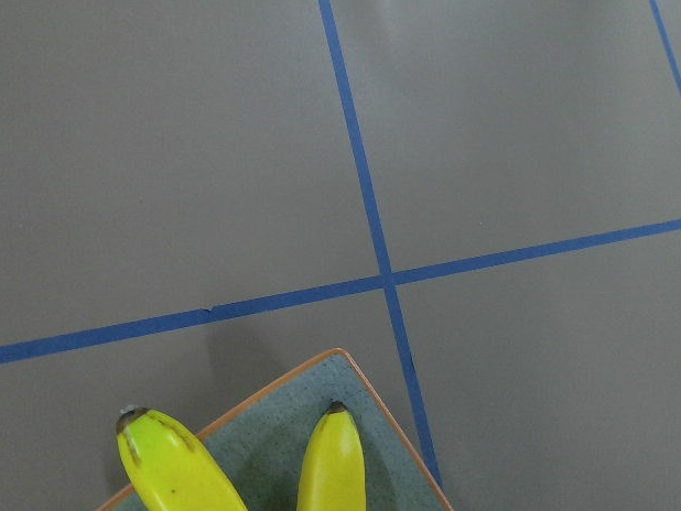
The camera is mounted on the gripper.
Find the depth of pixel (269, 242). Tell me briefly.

The z-distance from the camera to pixel (269, 242) is 367 millimetres.

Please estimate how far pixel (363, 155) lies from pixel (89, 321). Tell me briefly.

The estimated distance from pixel (89, 321) to pixel (363, 155) is 229 millimetres.

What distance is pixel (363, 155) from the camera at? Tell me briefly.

From where the picture was taken, pixel (363, 155) is about 407 millimetres away.

